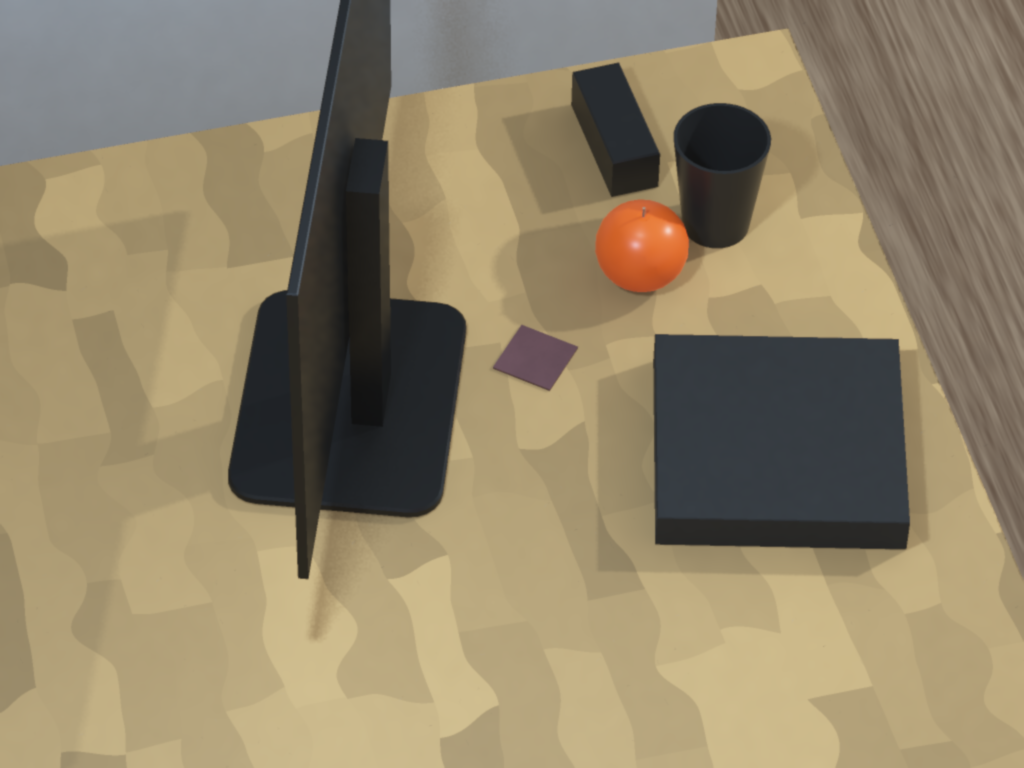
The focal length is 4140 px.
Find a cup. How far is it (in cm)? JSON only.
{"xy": [719, 171], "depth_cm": 333.5}
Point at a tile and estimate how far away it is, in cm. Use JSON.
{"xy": [535, 357], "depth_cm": 333.7}
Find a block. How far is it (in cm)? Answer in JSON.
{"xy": [615, 129], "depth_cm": 344.7}
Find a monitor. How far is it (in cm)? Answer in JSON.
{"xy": [348, 328], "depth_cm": 320.2}
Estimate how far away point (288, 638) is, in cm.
315.3
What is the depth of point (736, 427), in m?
3.251
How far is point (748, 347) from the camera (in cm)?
330.5
